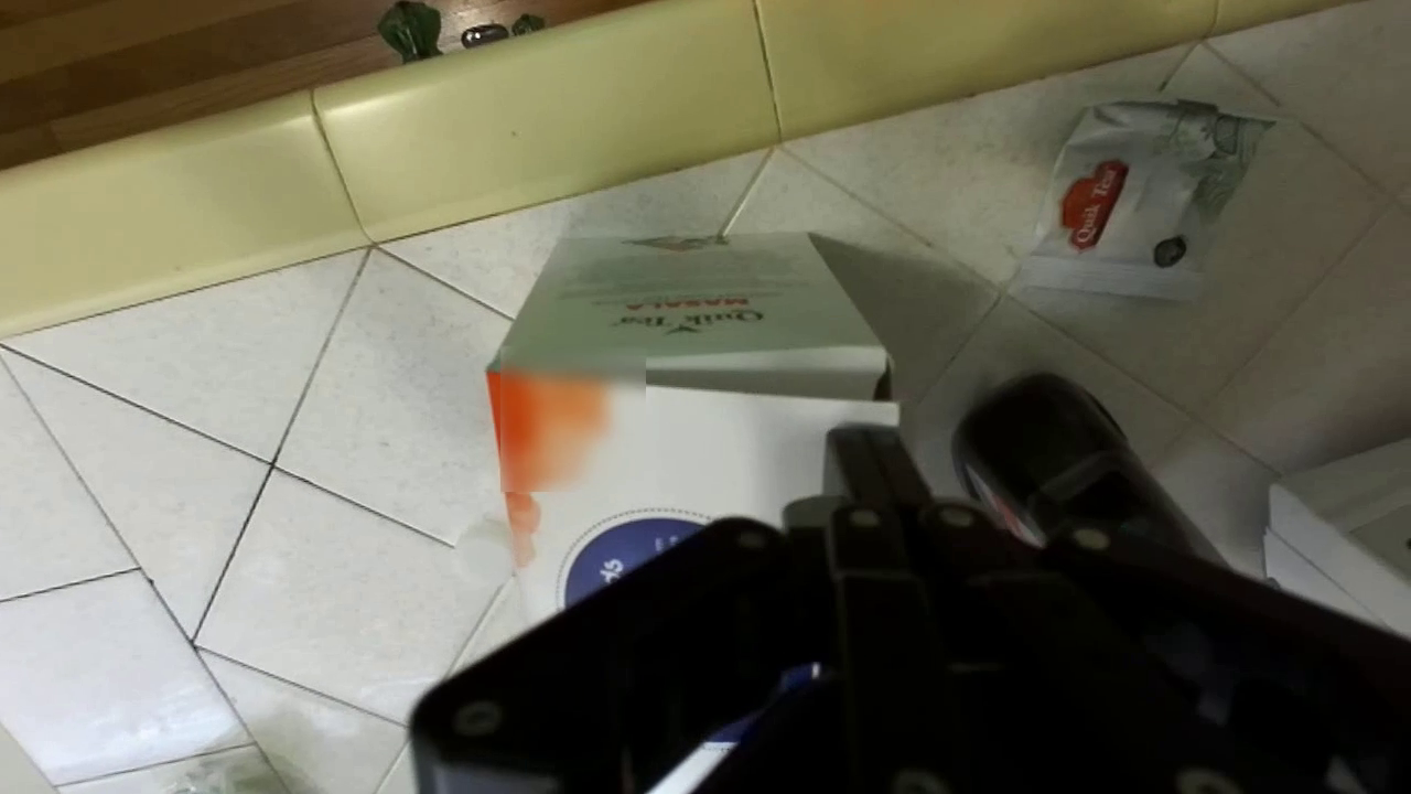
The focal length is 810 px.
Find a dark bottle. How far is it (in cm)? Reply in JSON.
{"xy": [1069, 462], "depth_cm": 27.1}
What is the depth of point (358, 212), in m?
0.291
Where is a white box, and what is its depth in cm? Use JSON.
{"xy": [1352, 519], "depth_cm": 30.6}
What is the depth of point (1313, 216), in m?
0.314
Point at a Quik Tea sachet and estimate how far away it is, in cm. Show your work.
Location: (1130, 205)
Edges: (1113, 295), (1181, 99)
Span in pixels = √((1181 - 1113)² + (295 - 99)²) = 207 px
Actual span ≈ 7.7 cm
Depth = focal length × actual span / span in pixels = 810 × 7.7 / 207 = 30.1 cm
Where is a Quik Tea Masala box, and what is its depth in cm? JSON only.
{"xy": [677, 310], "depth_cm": 21.6}
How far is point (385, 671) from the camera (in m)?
0.386
